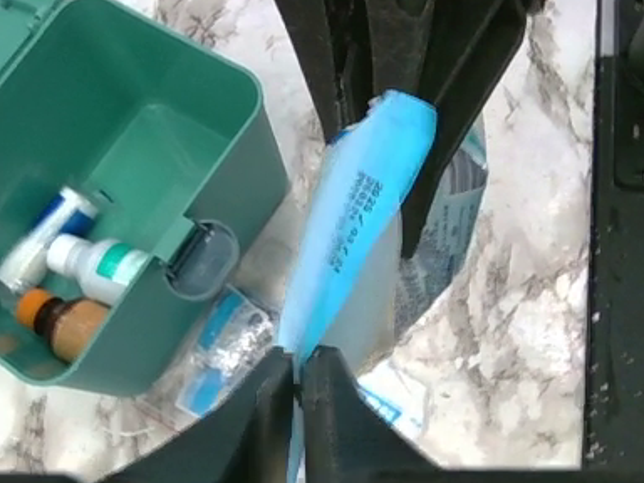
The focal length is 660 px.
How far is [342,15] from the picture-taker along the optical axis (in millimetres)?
165

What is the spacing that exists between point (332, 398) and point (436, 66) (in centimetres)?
10.7

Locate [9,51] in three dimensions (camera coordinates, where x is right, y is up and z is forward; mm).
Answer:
(-218, 132, 465)

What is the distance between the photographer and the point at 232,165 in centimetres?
39.0

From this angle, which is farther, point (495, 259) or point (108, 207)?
point (108, 207)

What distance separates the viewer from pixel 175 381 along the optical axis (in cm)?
46.1

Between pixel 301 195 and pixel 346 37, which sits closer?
pixel 346 37

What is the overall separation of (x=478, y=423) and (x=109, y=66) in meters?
0.361

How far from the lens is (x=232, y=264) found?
37.4 cm

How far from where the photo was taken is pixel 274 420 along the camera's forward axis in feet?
0.386

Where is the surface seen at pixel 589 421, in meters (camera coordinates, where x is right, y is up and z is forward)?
(0.177, -0.119, 0.424)

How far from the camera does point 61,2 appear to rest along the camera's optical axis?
0.440 meters

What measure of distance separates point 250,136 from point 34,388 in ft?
0.824

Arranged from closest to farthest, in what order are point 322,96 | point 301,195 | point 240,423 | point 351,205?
point 240,423 → point 351,205 → point 322,96 → point 301,195

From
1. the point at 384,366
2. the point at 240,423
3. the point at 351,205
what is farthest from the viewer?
the point at 384,366

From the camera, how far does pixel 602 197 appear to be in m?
0.472

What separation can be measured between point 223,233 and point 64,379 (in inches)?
4.61

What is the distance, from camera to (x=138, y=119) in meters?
0.535

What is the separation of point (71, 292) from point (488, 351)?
1.002ft

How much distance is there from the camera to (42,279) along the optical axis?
48.5 cm

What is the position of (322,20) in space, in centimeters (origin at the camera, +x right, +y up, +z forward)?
(0.0, 5.4, 16.4)

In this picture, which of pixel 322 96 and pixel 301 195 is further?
pixel 301 195

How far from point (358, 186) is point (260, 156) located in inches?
10.67
